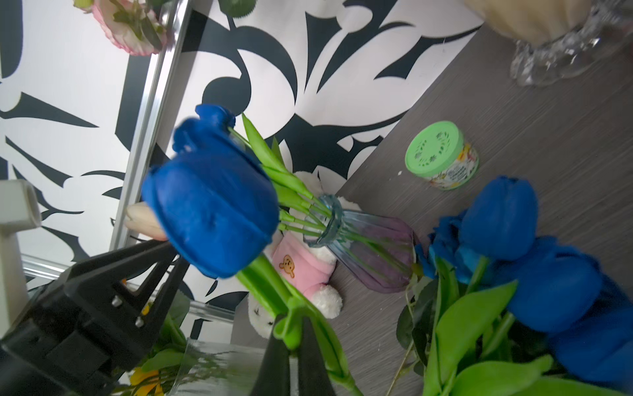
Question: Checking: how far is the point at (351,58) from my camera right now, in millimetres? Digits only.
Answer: 397

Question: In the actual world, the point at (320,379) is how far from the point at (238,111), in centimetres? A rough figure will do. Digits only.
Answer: 45

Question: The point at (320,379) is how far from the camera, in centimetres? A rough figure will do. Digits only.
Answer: 6

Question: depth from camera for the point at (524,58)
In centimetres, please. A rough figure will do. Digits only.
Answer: 25

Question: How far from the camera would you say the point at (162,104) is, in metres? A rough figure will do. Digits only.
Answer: 0.40

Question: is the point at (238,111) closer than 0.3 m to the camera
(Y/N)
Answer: N.

